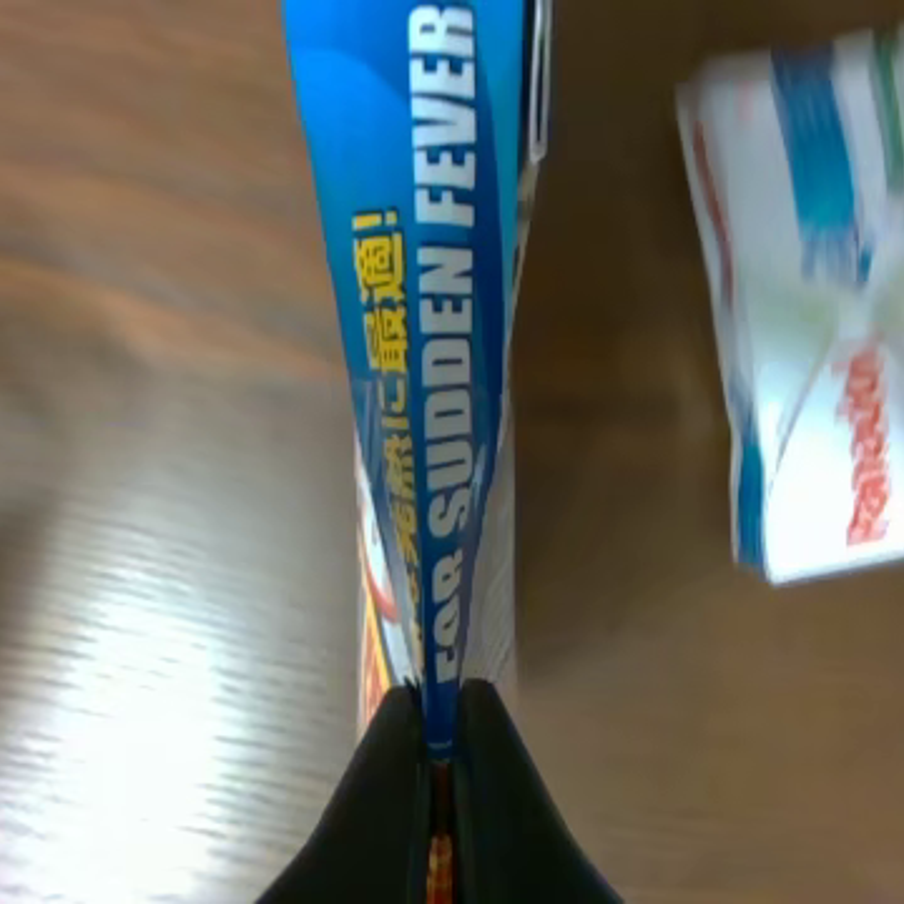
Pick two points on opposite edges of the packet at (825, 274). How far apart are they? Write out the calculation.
Real size ≈ 12.2 cm
Endpoints: (797, 53), (863, 566)
Size in pixels = sqrt((863 - 797)^2 + (566 - 53)^2) = 517 px
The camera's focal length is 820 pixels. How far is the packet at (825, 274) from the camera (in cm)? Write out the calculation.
Distance from the camera = focal length * real size / size in pixels = 820 * 12.2 / 517 = 19.4 cm
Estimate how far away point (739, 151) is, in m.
0.18
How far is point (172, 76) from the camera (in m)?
0.21
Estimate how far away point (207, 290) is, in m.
0.22
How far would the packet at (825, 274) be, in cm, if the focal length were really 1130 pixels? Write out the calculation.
Distance from the camera = focal length * real size / size in pixels = 1130 * 12.2 / 517 = 26.7 cm
